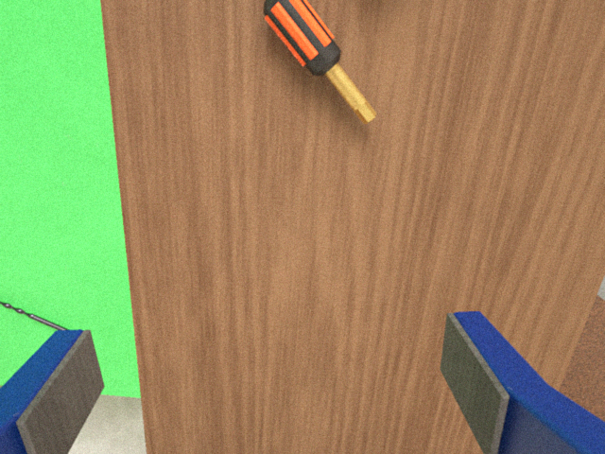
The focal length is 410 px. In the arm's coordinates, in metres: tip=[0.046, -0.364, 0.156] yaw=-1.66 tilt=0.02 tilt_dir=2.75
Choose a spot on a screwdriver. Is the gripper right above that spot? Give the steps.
Screwdriver: pixel (315, 48)
Where the gripper would land: (279, 175)
Gap right in the picture ≈ 0.021 m
Gap up in the picture ≈ 0.069 m
Picture right, in the arm's axes = (cos(yaw), sin(yaw)) = (cos(-1.66), sin(-1.66)) = (-0.089, -0.996)
Picture up, in the arm's axes = (-sin(yaw), cos(yaw)) = (0.996, -0.089)
Move = gap right × picture right + gap up × picture up = 0.021 × (-0.089, -0.996) + 0.069 × (0.996, -0.089) = (0.067, -0.027) m
New position = tip + move = (0.046, -0.364) + (0.067, -0.027) = (0.113, -0.391) m
Distance to move = √(0.067² + (-0.027)²) = 0.072 m
Lined up (within 0.02 m)? 0.072 ≥ 0.02, so no
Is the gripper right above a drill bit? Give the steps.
Drill bit: pixel (34, 317)
Where the gripper would land: (279, 175)
Gap right in the picture ≈ -0.168 m
Gap up in the picture ≈ -0.090 m
Picture right, in the arm's axes = (cos(yaw), sin(yaw)) = (cos(-1.66), sin(-1.66)) = (-0.089, -0.996)
Picture up, in the arm's axes = (-sin(yaw), cos(yaw)) = (0.996, -0.089)
Move = gap right × picture right + gap up × picture up = -0.168 × (-0.089, -0.996) + (-0.090) × (0.996, -0.089) = (-0.075, 0.175) m
New position = tip + move = (0.046, -0.364) + (-0.075, 0.175) = (-0.029, -0.189) m
Distance to move = √((-0.075)² + 0.175²) = 0.190 m
Lined up (within 0.02 m)? 0.190 ≥ 0.02, so no
